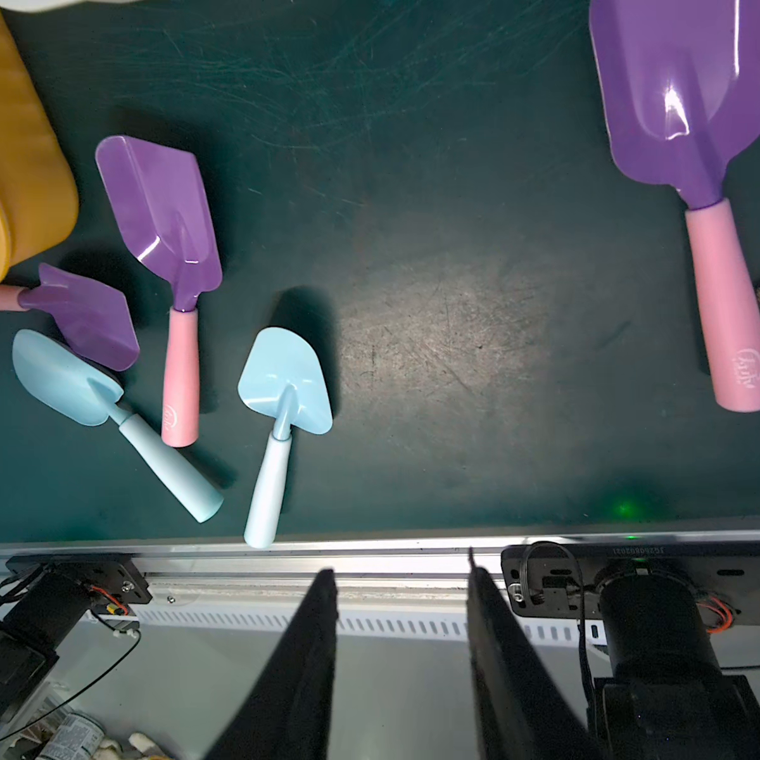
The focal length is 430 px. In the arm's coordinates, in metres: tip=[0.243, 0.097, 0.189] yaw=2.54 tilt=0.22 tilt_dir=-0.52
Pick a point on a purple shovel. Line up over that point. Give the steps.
Purple shovel: at (694, 61)
Going straight down, the gripper lands at: (463, 301)
Gap right in the picture: about 0.089 m
Gap up in the picture: about 0.111 m
Picture right, in the arm's axes = (cos(yaw), sin(yaw)) = (cos(2.54), sin(2.54)) = (-0.824, 0.566)
Picture up, in the arm's axes = (-sin(yaw), cos(yaw)) = (-0.566, -0.824)
Move = gap right * picture right + gap up * picture up = 0.089 * (-0.824, 0.566) + 0.111 * (-0.566, -0.824) = (-0.136, -0.041) m
New position = tip + move = (0.243, 0.097) + (-0.136, -0.041) = (0.107, 0.056) m
Distance to move = sqrt((-0.136)^2 + (-0.041)^2) = 0.142 m
Lined up already (within 0.02 m)? 0.142 >= 0.02, so no
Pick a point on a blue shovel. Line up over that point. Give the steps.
Blue shovel: at (280, 386)
Going straight down, the gripper lands at: (463, 301)
Gap right in the picture: about -0.123 m
Gap up in the picture: about -0.068 m
Picture right, in the arm's axes = (cos(yaw), sin(yaw)) = (cos(2.54), sin(2.54)) = (-0.824, 0.566)
Picture up, in the arm's axes = (-sin(yaw), cos(yaw)) = (-0.566, -0.824)
Move = gap right * picture right + gap up * picture up = -0.123 * (-0.824, 0.566) + (-0.068) * (-0.566, -0.824) = (0.140, -0.014) m
New position = tip + move = (0.243, 0.097) + (0.140, -0.014) = (0.383, 0.083) m
Distance to move = sqrt(0.140^2 + (-0.014)^2) = 0.141 m
Lined up already (within 0.02 m)? 0.141 >= 0.02, so no
